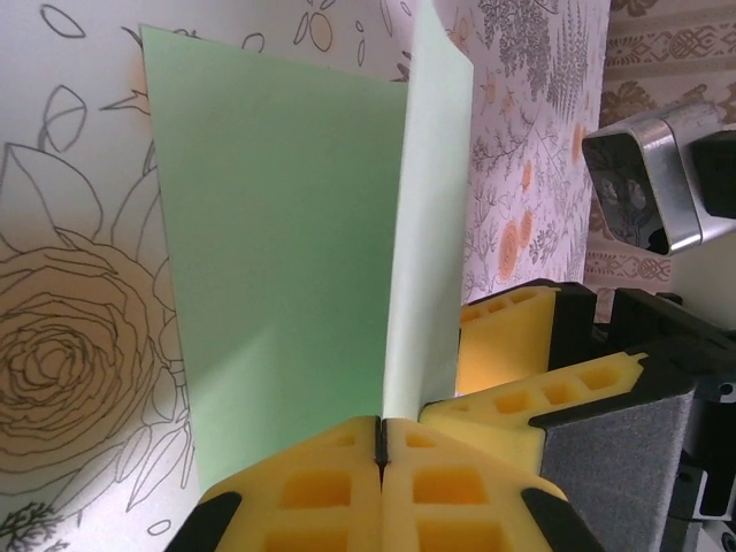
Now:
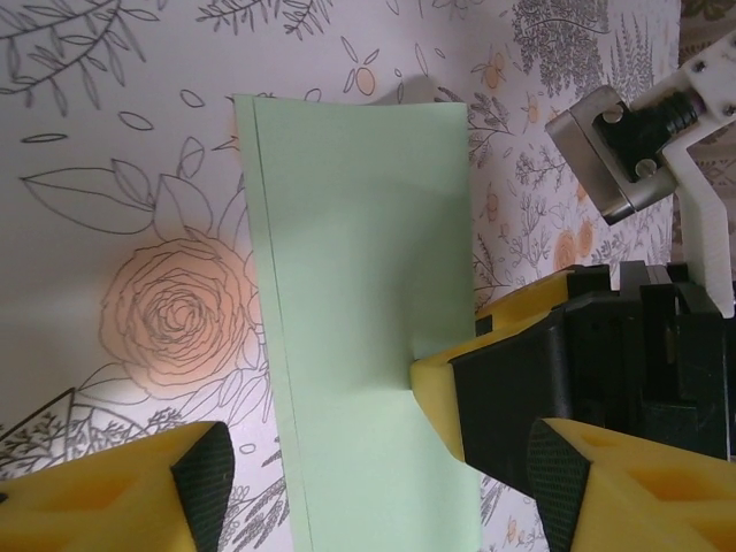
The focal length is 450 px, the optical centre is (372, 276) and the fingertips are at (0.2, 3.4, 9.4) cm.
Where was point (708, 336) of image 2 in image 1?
out of view
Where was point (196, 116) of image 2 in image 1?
[71, 53]
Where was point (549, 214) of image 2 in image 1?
[498, 204]
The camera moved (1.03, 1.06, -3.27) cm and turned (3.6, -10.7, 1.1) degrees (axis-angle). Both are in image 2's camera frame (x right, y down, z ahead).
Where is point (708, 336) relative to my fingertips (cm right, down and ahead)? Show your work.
Match in image 1: out of view, so can't triangulate
Estimated depth ~ 11.0 cm
Right of the camera ~ 8.4 cm
Down from the camera ~ 1.5 cm
Offset = (right, down, depth) - fingertips = (8.4, 1.5, 11.0) - (0.2, 3.4, 9.4) = (8.2, -1.9, 1.6) cm
Would the fingertips close on that exact spot? no
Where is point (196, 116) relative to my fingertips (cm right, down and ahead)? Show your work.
Match in image 1: (71, 53)
Lens distortion: small
Corrected for the turn = (71, 53) rotated by (-3.6, 10.7, -1.1) degrees = (183, 111)
Parallax in x = 183 - 196 = -13 px
Pixels from centre = 183 - 372 = -189 px
Depth = (focal length * move right - pixels from centre * move ahead) / parallax = (450 * 1.03 - (-189) * (-3.27)) / (-13) = (463.5 - 618.03) / (-13) = -154.53 / (-13) = 11.9 cm
Right of the camera = (x - centre x) * depth / focal length = (196 - 372) * 11.9 / 450 = -4.7 cm
Down from the camera = (y - centre y) * depth / focal length = (116 - 276) * 11.9 / 450 = -4.2 cm
Offset = (right, down, depth) - fingertips = (-4.7, -4.2, 11.9) - (0.2, 3.4, 9.4) = (-4.9, -7.6, 2.5) cm
Would the fingertips close on that exact spot? no
